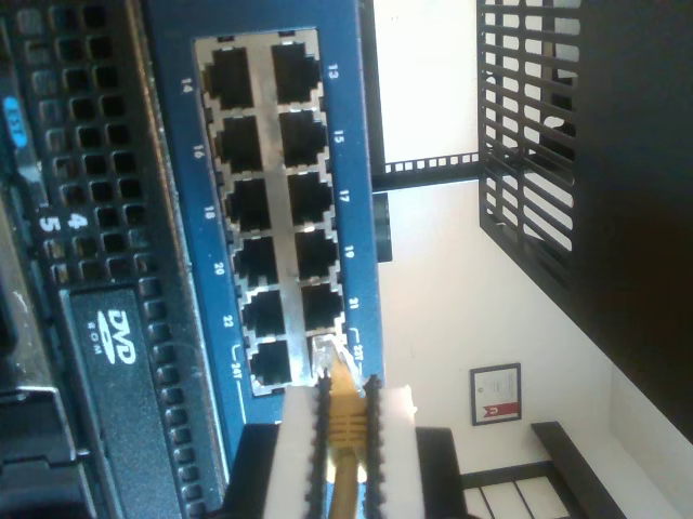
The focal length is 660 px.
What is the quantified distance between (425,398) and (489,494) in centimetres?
68.8

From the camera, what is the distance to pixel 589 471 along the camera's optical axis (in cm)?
341.5

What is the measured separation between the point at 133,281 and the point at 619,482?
388.5cm

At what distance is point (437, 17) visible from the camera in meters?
2.586

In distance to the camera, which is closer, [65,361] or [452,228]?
[65,361]

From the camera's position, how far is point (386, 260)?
3.021 meters

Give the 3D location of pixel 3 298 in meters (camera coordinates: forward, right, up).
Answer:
(0.135, -0.071, -0.009)

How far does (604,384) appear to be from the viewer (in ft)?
11.939

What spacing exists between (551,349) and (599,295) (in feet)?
10.661

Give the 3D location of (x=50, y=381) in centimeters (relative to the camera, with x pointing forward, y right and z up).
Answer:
(14.5, -6.6, -2.7)

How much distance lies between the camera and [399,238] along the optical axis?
2.972 metres

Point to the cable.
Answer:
[344,434]

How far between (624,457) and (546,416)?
1.533 ft

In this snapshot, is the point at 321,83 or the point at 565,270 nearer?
the point at 321,83

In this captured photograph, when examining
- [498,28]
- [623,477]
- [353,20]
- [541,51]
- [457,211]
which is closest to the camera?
[353,20]

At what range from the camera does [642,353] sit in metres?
0.347

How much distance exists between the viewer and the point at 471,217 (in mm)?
2985

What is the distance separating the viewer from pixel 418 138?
2.733 m
